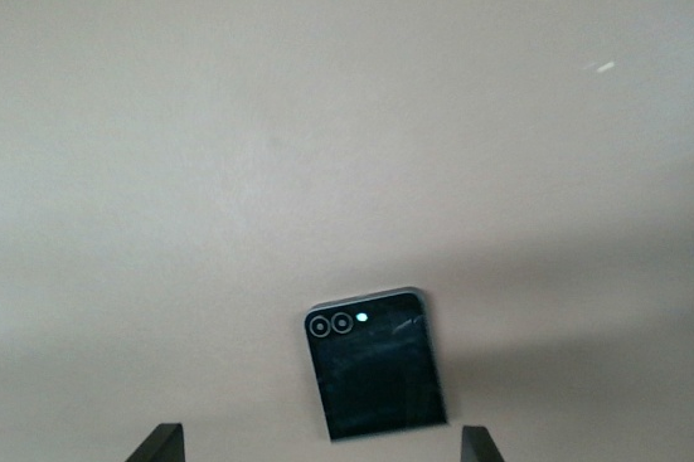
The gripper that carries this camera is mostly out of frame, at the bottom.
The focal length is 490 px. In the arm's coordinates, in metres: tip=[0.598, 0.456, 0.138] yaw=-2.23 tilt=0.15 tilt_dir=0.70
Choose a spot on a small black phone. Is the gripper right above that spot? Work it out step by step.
Small black phone: at (374, 363)
Where the gripper would land: (369, 345)
Offset right in the picture ≈ 0.002 m
Offset up in the picture ≈ -0.011 m
Picture right, in the arm's axes = (cos(yaw), sin(yaw)) = (cos(-2.23), sin(-2.23)) = (-0.612, -0.790)
Picture up, in the arm's axes = (-sin(yaw), cos(yaw)) = (0.790, -0.612)
Move = offset right × picture right + offset up × picture up = 0.002 × (-0.612, -0.790) + (-0.011) × (0.790, -0.612) = (-0.010, 0.005) m
Goal = tip + move = (0.598, 0.456) + (-0.010, 0.005) = (0.588, 0.461) m
Length of the move = √((-0.010)² + 0.005²) = 0.011 m
Lined up (within 0.02 m)? 0.011 < 0.02, so yes
